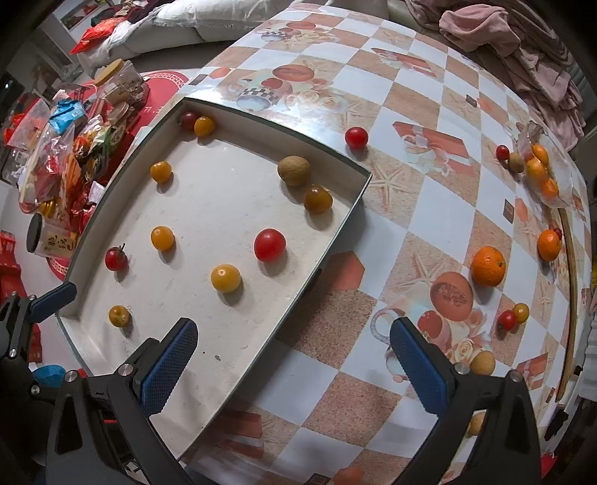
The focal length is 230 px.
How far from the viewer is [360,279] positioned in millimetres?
172

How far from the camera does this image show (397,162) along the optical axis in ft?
0.61

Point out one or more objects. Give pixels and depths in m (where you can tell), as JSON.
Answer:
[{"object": "red tomato", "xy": [356, 137], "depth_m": 0.176}, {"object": "checkered table", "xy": [440, 209], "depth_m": 0.176}, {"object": "clear bag", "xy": [541, 168]}]

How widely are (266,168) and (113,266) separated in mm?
170

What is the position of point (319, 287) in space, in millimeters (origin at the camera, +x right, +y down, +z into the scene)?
(21, 25, 173)

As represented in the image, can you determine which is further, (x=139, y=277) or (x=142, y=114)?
(x=142, y=114)

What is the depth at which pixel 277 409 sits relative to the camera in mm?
158

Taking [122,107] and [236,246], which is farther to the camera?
[122,107]

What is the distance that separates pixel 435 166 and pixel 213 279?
0.740ft

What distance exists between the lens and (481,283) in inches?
5.79

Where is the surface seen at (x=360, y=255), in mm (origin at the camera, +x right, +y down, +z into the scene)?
(53, 1, 175)

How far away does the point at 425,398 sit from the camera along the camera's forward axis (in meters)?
0.07

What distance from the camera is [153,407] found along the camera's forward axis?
60 mm

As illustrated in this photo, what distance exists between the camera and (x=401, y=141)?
19.0 centimetres

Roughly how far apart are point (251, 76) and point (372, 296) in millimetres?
284

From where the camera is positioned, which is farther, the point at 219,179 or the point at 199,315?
the point at 219,179

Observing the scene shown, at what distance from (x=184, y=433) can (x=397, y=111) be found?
395 millimetres

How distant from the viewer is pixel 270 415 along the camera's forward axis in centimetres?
15.7
